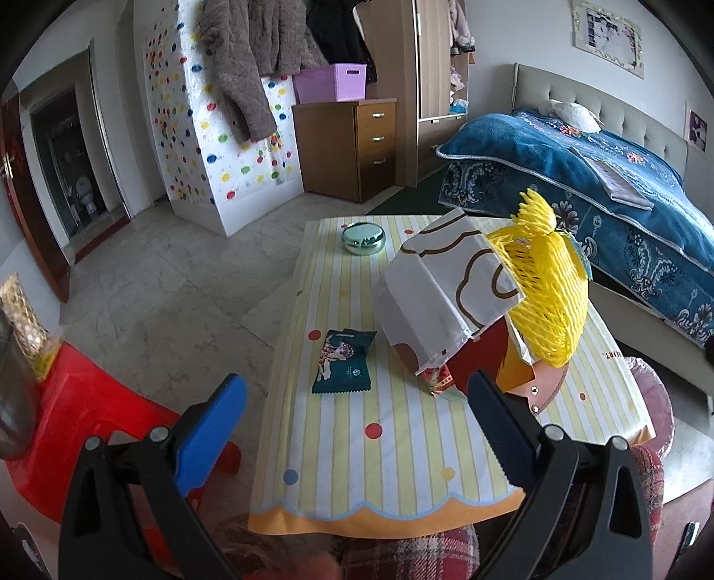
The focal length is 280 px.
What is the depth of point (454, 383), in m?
0.239
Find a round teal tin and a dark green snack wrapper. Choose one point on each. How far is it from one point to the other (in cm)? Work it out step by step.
Round teal tin: pixel (363, 238), depth ≈ 40.9 cm
Dark green snack wrapper: pixel (344, 362), depth ≈ 26.2 cm
Difference in the image plane ≈ 15.5 cm
Depth difference = 40.9 − 26.2 = 14.7 cm
Straight-line distance = √(difference in the image plane² + depth difference²) = √(15.5² + 14.7²) = 21.4 cm
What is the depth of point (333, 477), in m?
0.194
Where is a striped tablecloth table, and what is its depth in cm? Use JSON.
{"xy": [379, 469], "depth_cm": 19.8}
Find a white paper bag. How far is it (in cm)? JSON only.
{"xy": [437, 295], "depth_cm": 22.9}
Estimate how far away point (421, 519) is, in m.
0.163
